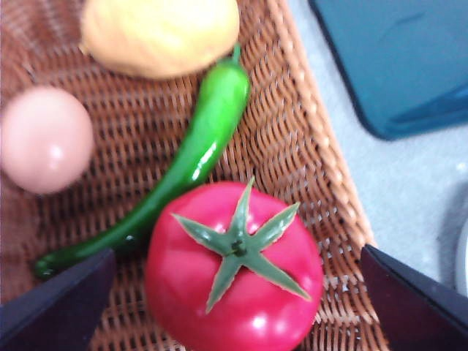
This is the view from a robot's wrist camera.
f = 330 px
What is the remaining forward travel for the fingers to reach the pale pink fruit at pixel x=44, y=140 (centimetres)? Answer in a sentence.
Counting only the direction the gripper points, the pale pink fruit at pixel x=44, y=140 is ahead of the jaw tips by 5.6 cm.

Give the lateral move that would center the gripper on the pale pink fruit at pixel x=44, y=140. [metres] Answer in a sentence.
The lateral move that lines the hand up with the pale pink fruit at pixel x=44, y=140 is 0.097 m to the left.

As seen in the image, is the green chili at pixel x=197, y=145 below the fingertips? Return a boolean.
False.

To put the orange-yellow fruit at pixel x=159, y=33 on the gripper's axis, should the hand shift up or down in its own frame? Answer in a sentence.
In the gripper's frame, the vertical direction toward the orange-yellow fruit at pixel x=159, y=33 is up.

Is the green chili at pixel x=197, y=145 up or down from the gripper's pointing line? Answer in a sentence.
For pointing at the green chili at pixel x=197, y=145, the required vertical shift in the gripper's frame is up.

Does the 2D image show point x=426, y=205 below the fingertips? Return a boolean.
False.

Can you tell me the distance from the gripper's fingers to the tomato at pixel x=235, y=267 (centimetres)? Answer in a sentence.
The tomato at pixel x=235, y=267 sits 0.9 cm from the gripper's fingertips.

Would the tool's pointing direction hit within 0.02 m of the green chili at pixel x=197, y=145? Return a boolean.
false

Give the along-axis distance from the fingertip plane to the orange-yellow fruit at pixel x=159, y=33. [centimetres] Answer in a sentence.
In the gripper's forward direction, the gap from the tips to the orange-yellow fruit at pixel x=159, y=33 measures 9.2 cm.

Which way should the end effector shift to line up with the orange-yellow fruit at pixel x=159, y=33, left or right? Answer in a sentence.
With the gripper as reference, the orange-yellow fruit at pixel x=159, y=33 sits to the left.

